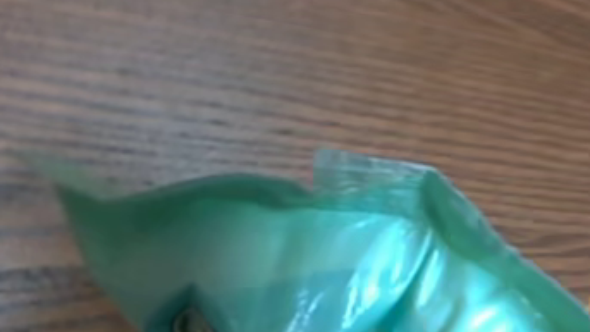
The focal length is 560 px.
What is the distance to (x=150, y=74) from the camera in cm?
17.8

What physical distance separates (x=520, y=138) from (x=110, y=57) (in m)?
0.155

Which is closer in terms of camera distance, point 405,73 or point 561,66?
point 405,73

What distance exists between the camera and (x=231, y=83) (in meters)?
0.186

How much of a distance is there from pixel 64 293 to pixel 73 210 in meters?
0.024

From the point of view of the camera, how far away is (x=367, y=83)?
7.95 inches

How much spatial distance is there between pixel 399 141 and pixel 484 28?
61mm

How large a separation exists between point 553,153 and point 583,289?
5.8cm

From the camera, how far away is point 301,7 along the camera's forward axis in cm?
19.7

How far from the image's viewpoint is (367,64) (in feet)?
0.666

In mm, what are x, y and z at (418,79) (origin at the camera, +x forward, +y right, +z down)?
(209, 46, -32)

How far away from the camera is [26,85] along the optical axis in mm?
166

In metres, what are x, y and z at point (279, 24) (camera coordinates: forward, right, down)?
(0.194, -0.005, -0.047)

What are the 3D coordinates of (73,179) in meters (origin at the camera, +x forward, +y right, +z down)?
(0.166, -0.065, 0.004)

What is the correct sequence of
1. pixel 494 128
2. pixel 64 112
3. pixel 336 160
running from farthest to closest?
pixel 494 128 → pixel 336 160 → pixel 64 112

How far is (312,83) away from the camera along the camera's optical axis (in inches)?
7.68

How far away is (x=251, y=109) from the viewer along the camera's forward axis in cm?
18.7

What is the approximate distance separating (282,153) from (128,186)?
51 millimetres

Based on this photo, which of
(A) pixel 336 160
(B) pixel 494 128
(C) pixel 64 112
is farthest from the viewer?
(B) pixel 494 128

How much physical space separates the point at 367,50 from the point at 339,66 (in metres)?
0.013

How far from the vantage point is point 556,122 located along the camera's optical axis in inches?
9.01

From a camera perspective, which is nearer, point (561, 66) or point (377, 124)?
point (377, 124)

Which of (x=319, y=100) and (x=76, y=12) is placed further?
(x=319, y=100)
